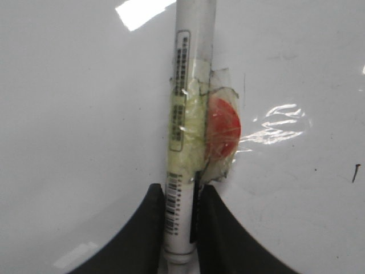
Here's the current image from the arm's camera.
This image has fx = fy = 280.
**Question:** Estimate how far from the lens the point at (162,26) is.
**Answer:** 5.3 in

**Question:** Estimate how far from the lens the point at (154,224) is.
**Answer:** 3.3 in

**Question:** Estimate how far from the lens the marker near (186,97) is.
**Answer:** 4.1 in

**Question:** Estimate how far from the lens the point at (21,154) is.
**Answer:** 5.2 in

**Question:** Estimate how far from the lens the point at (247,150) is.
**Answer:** 5.2 in

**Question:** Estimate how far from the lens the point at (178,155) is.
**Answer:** 4.2 in

